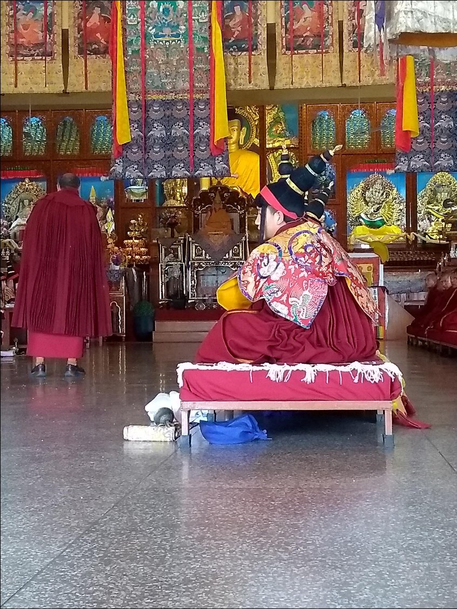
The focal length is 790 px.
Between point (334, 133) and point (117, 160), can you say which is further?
point (334, 133)

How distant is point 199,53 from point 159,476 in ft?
18.5

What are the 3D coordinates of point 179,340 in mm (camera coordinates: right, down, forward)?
(-567, 425, 9195)

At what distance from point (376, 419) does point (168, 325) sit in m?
6.17

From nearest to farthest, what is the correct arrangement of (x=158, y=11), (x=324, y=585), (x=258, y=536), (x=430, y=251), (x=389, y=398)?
(x=324, y=585) → (x=258, y=536) → (x=389, y=398) → (x=158, y=11) → (x=430, y=251)

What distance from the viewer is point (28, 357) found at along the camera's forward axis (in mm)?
6988

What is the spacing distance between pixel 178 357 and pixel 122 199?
478cm

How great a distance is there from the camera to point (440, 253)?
11.2 m

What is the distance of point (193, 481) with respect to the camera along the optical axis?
2354mm

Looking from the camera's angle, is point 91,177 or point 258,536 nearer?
point 258,536

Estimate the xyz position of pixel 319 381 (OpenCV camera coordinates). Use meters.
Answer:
(0.33, 0.28, 2.88)

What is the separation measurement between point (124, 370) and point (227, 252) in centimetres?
526

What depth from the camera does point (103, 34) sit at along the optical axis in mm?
8016

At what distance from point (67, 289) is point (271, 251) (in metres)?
2.32

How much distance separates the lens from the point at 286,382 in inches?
114

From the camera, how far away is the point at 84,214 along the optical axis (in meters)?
5.31

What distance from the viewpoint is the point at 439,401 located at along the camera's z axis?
413 centimetres

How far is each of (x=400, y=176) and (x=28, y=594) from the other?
10834mm

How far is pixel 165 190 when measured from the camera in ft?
38.2

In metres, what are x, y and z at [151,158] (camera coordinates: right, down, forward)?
(-0.72, -1.37, 7.40)

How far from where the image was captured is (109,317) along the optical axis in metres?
5.44

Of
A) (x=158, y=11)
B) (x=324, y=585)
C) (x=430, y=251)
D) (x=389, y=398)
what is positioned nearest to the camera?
(x=324, y=585)

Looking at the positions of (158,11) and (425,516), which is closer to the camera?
(425,516)
